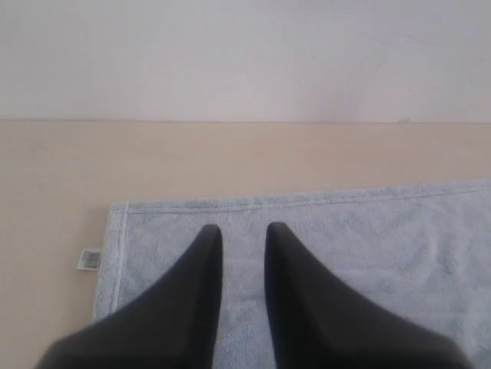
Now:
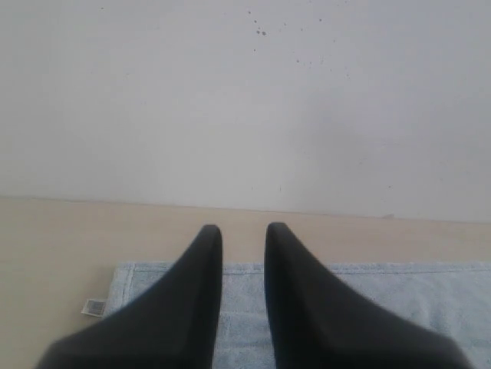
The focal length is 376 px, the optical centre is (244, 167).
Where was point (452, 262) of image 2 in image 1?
[467, 179]
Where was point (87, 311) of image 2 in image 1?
[83, 266]
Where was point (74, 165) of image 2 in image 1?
[46, 81]
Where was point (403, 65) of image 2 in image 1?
out of view
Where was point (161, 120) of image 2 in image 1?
[137, 24]
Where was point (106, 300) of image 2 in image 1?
[101, 250]
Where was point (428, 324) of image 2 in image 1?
[435, 263]
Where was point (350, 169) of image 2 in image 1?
[366, 73]
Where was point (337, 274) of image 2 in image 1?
[344, 203]
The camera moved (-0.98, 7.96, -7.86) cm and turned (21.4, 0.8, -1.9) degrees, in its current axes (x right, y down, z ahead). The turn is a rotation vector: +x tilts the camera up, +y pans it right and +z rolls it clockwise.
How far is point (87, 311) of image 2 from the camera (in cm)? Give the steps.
In image 1: (83, 266)
Lens distortion: small
Corrected for the turn = (83, 266) rotated by (-21.4, -0.8, 1.9) degrees = (38, 436)
Disparity in y = 436 - 311 = 125 px
Pixels from centre = 436 - 167 = 269 px
Depth = (focal length · move down - pixels from centre · move ahead) / disparity = (376 · 7.96 - 269 · (-7.86)) / 125 = (2992.96 - (-2114.34)) / 125 = 5107.3 / 125 = 40.9 cm
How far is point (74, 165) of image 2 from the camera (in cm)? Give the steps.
In image 1: (46, 81)
Lens distortion: small
Corrected for the turn = (46, 81) rotated by (-21.4, -0.8, 1.9) degrees = (43, 217)
Disparity in y = 217 - 165 = 52 px
Pixels from centre = 217 - 167 = 50 px
Depth = (focal length · move down - pixels from centre · move ahead) / disparity = (376 · 7.96 - 50 · (-7.86)) / 52 = (2992.96 - (-393)) / 52 = 3385.96 / 52 = 65.1 cm
